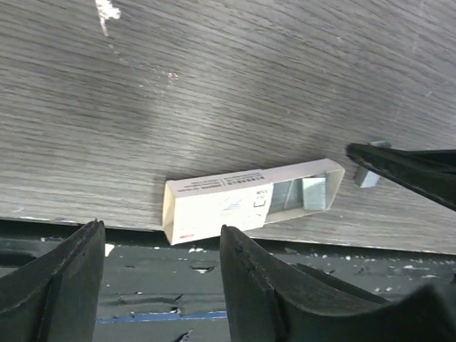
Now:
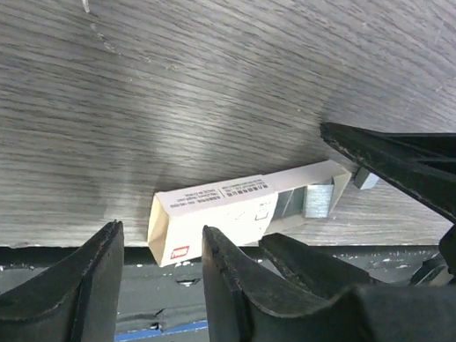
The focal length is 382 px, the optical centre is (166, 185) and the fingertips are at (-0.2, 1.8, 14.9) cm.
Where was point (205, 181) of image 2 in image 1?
[210, 173]
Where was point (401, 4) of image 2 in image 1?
[372, 21]
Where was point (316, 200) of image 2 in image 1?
[313, 193]
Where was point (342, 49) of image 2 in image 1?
[322, 60]
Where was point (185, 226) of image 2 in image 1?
[190, 207]
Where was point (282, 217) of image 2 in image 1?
[284, 209]
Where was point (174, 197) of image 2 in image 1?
[182, 184]
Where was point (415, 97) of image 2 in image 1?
[404, 101]
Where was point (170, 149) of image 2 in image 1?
[177, 143]
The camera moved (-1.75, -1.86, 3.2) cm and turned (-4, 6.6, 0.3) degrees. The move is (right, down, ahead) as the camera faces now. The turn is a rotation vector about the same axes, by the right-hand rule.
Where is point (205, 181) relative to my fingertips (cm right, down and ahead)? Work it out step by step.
In image 1: (210, 173)
Lens distortion: small
Without the rotation = (210, 173) rotated by (4, -6.6, -0.3) degrees = (166, 146)
Disparity in x = 166 - 205 = -39 px
Pixels from centre = 166 - 166 = 0 px
Depth = (focal length × move right - pixels from centre × move ahead) / disparity = (382 × (-1.75) - 0 × 3.2) / (-39) = (-668.5 - 0) / (-39) = -668.5 / (-39) = 17.1 cm
Right of the camera = (x - centre x) × depth / focal length = (205 - 166) × 17.1 / 382 = 1.7 cm
Down from the camera = (y - centre y) × depth / focal length = (181 - 185) × 17.1 / 382 = -0.2 cm
Offset = (right, down, depth) - fingertips = (1.7, -0.2, 17.1) - (-0.2, 1.8, 14.9) = (1.9, -2.0, 2.2) cm
If I closed now, would that point be between the fingertips? no
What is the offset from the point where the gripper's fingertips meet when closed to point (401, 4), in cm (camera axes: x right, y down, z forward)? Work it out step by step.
In image 1: (372, 21)
Lens distortion: small
Without the rotation = (372, 21) rotated by (4, -6.6, -0.3) degrees = (323, -3)
Disparity in x = 323 - 401 = -78 px
Pixels from centre = 323 - 166 = 157 px
Depth = (focal length × move right - pixels from centre × move ahead) / disparity = (382 × (-1.75) - 157 × 3.2) / (-78) = (-668.5 - 502.4) / (-78) = -1170.9 / (-78) = 15.0 cm
Right of the camera ≈ 9.4 cm
Down from the camera ≈ -7.2 cm
Offset = (right, down, depth) - fingertips = (9.4, -7.2, 15.0) - (-0.2, 1.8, 14.9) = (9.6, -9.0, 0.1) cm
If I closed now, would that point be between the fingertips? no
